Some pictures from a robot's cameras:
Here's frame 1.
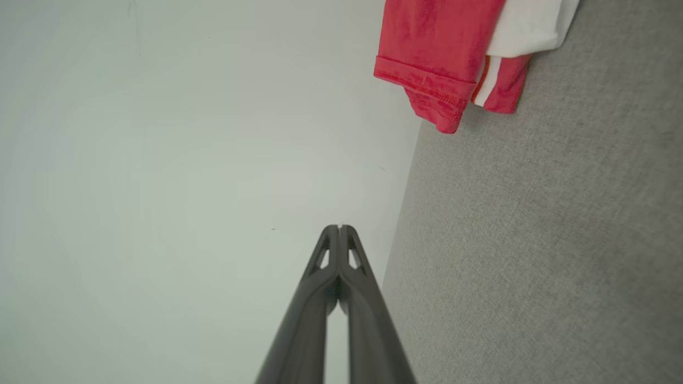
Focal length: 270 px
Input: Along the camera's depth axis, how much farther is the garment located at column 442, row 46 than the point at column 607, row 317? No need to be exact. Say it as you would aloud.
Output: Seven centimetres
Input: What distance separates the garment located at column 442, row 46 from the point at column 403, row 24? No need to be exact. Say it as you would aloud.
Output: Five centimetres
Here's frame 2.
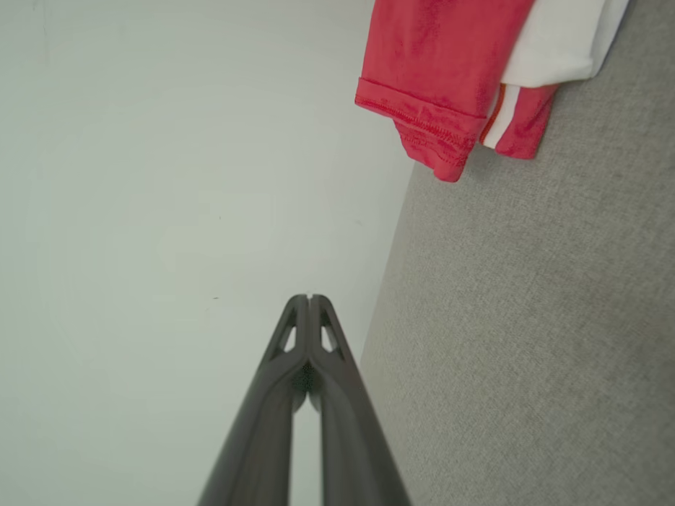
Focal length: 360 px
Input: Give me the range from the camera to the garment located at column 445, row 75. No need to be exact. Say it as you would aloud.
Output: Nineteen centimetres
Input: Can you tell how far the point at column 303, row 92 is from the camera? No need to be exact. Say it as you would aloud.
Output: Forty-three centimetres
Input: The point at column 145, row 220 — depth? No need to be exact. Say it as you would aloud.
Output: Forty-three centimetres
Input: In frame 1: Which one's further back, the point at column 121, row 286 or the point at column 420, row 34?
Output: The point at column 121, row 286
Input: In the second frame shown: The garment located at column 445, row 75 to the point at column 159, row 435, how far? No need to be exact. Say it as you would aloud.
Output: Sixty-one centimetres
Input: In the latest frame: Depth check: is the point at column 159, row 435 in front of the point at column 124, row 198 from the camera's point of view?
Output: No
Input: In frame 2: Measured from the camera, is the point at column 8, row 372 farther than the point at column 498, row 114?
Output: Yes
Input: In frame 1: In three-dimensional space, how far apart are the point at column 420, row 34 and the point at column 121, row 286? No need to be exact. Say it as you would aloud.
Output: Sixty-six centimetres
